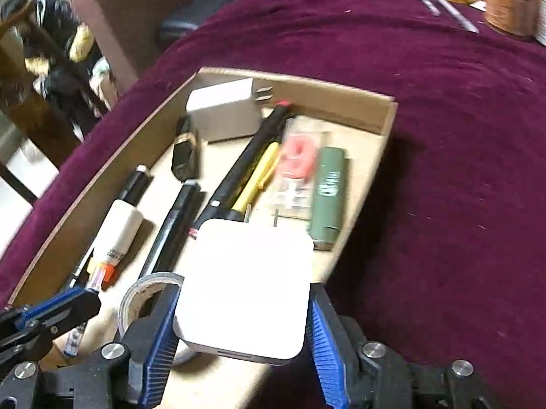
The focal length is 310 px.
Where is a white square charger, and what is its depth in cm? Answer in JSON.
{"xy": [245, 295], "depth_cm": 10.4}
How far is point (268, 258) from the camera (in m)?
0.112
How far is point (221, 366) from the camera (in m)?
0.168
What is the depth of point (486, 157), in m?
0.184
